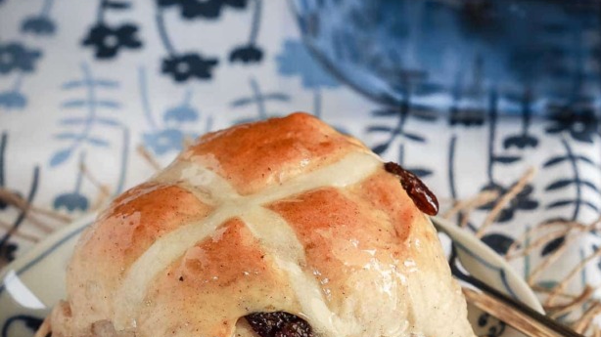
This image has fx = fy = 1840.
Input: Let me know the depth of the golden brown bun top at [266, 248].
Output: Depth: 0.360 m.
